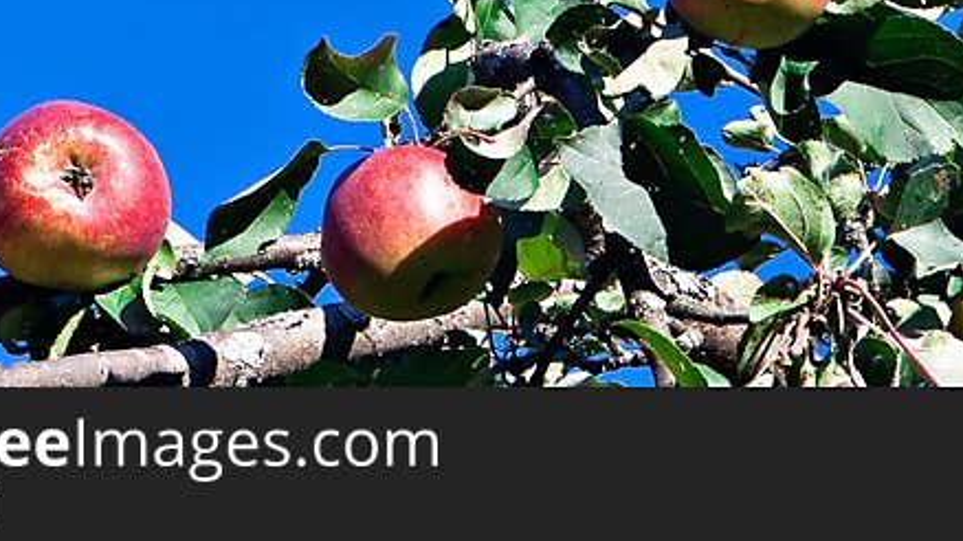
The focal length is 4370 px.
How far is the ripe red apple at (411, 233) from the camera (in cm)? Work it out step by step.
Endpoints: (319, 234), (504, 234)
Actual size ≈ 20.8 cm
Size in the image = 504 − 319 = 185 px
Distance from the camera = focal length × actual size / size in the image = 4370 × 20.8 / 185 = 491.3 cm
